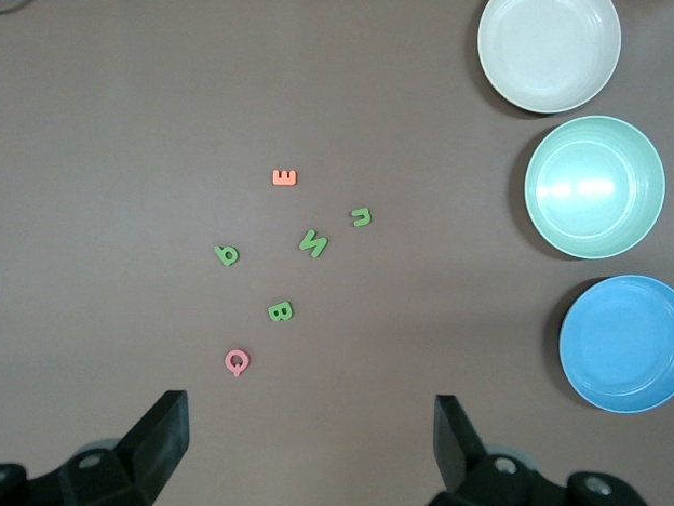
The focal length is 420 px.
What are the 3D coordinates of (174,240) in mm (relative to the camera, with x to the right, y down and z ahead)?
(-234, -18, 601)

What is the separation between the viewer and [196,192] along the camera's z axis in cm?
59.9

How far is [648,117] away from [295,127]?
1.674ft

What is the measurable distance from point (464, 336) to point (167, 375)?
0.436m

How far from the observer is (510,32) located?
0.592m

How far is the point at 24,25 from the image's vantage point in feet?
1.934

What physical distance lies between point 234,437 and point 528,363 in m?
0.445

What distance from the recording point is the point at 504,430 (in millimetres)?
612

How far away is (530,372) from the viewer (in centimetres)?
61.0

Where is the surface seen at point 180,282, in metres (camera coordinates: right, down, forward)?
(-0.225, 0.043, 0.603)

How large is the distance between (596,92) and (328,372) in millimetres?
543

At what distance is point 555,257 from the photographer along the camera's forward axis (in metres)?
0.605

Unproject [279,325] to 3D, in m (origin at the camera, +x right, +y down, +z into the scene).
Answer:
(-0.084, 0.105, 0.605)

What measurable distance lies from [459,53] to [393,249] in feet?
0.966

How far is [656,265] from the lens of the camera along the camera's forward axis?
1.989 feet

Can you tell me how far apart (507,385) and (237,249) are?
44.1 cm

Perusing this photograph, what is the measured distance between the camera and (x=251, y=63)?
0.593 m

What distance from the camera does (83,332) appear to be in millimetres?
603
